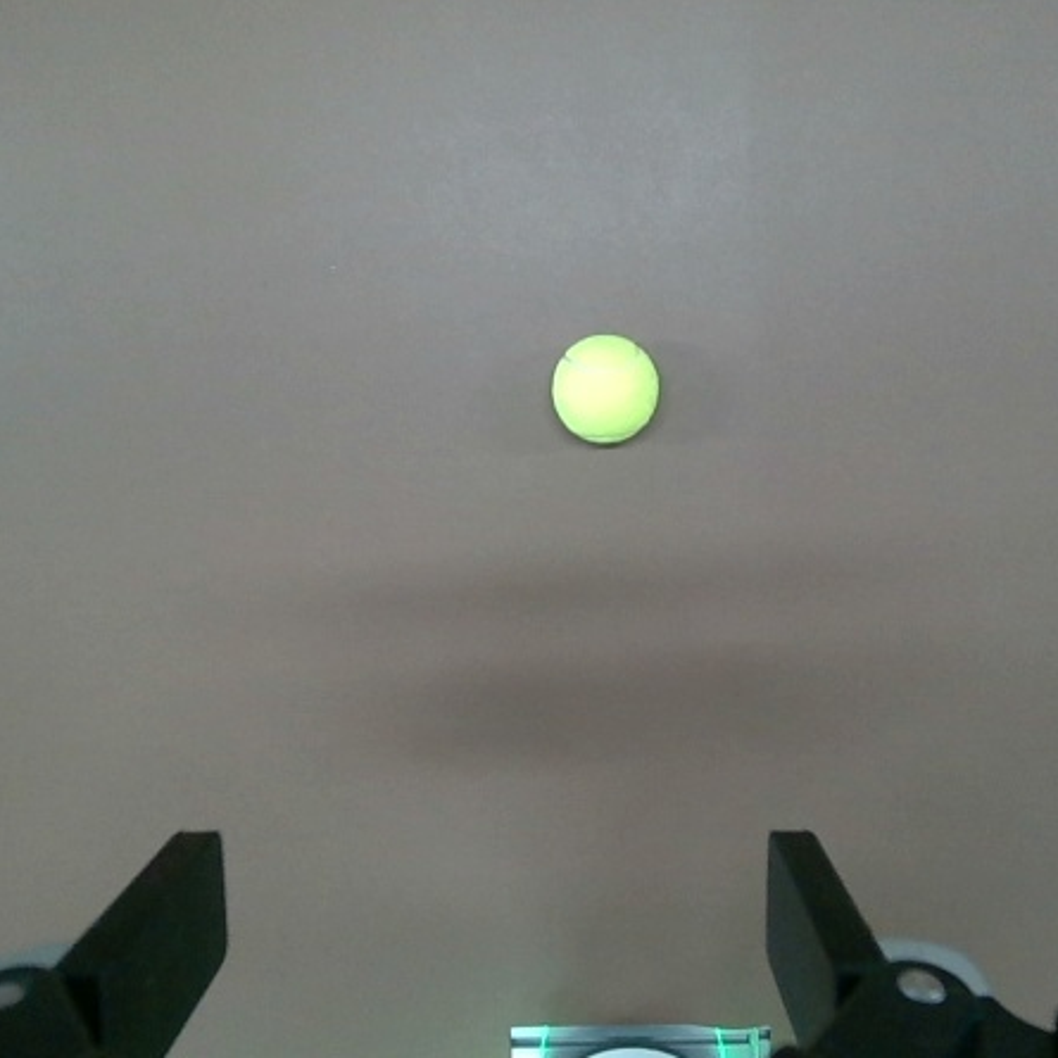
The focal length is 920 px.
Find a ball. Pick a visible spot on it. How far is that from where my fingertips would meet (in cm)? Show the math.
Where the fingertips would meet: pixel (498, 846), depth ≈ 16.4 cm
Ball: pixel (602, 391), depth ≈ 55.9 cm
Ahead = object depth − fingertip depth = 55.9 − 16.4 = 39.5 cm
Right of the fingertips ≈ 3.8 cm
Down from the fingertips ≈ -12.7 cm
Total distance = √(ahead² + right² + down²) = √(39.5² + 3.8² + (-12.7)²) = 41.7 cm
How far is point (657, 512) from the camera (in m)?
0.603
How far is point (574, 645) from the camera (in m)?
0.615
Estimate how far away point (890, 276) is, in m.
0.574
